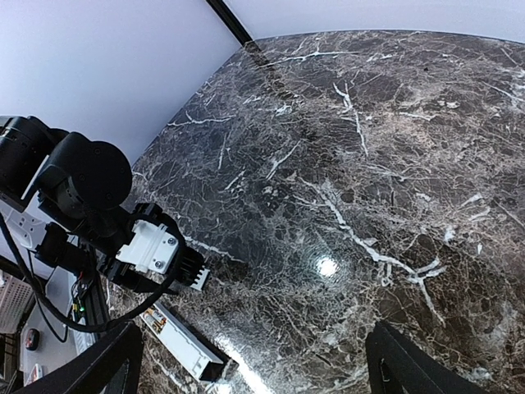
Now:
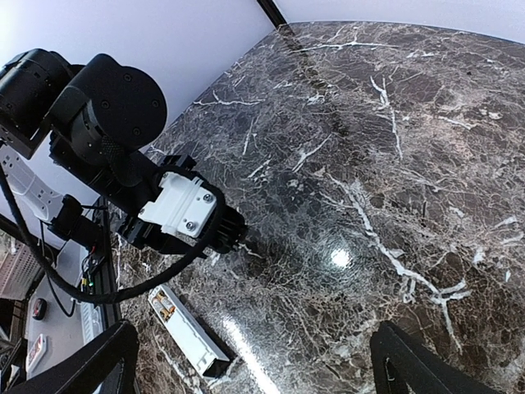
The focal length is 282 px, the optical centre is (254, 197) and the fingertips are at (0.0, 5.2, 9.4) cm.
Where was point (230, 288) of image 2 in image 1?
[217, 294]
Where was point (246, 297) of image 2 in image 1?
[233, 301]
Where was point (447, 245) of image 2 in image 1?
[417, 228]
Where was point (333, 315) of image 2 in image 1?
[317, 307]
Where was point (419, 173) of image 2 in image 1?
[385, 166]
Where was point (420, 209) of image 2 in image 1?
[388, 199]
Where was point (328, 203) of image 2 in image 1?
[302, 204]
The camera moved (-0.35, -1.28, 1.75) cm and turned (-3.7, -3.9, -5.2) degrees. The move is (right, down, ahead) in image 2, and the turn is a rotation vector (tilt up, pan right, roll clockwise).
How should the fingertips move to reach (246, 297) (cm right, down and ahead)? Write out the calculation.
Match in image 1: (233, 301)
Lens distortion: small
Without the rotation = (233, 301) rotated by (3.7, 3.9, 5.2) degrees = (244, 279)
Shift in y = 279 - 297 = -18 px
Pixels from centre = 279 - 197 = 82 px
Depth = (focal length × move down - pixels from centre × move ahead) / shift = (282 × (-1.28) - 82 × 1.75) / (-18) = (-360.96 - 143.5) / (-18) = -504.46 / (-18) = 28.0 cm
Right of the camera ≈ -0.9 cm
Down from the camera ≈ 10.4 cm
From the fingertips = (right, down, depth) - fingertips = (-0.9, 10.4, 28.0) - (0.0, 5.2, 9.4) = (-0.9, 5.2, 18.6) cm
Is that point where the fingertips would close? no
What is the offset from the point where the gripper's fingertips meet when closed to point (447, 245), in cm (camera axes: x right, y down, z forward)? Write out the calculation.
Match in image 1: (417, 228)
Lens distortion: too large to triangulate
Depth ≈ 19.8 cm
Right of the camera ≈ 16.3 cm
Down from the camera ≈ 4.1 cm
From the fingertips = (right, down, depth) - fingertips = (16.3, 4.1, 19.8) - (0.0, 5.2, 9.4) = (16.3, -1.1, 10.4) cm
Is that point where the fingertips would close? no
